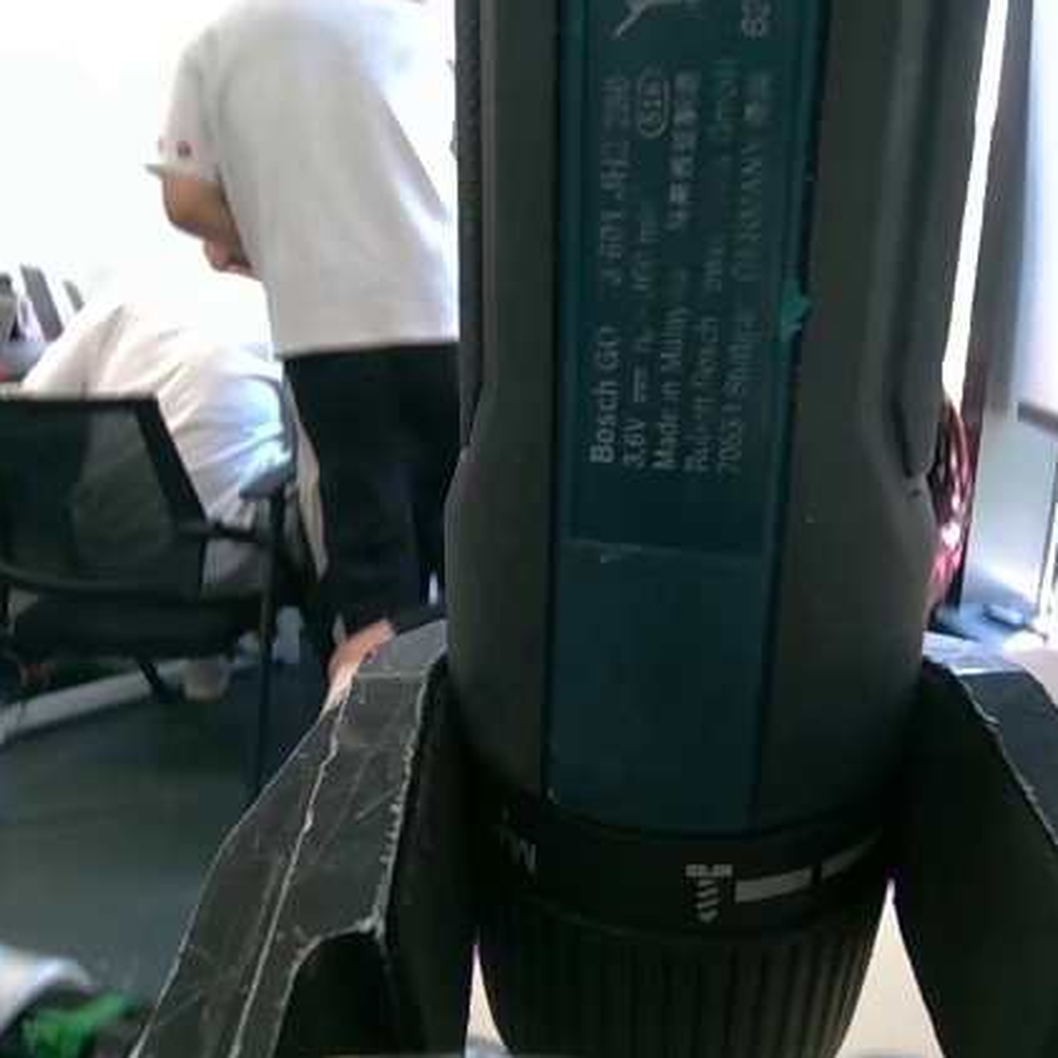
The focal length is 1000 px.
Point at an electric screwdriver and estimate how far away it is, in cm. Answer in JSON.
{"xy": [719, 129], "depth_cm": 5.9}
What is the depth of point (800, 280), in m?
0.06
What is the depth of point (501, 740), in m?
0.07
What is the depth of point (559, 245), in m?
0.06
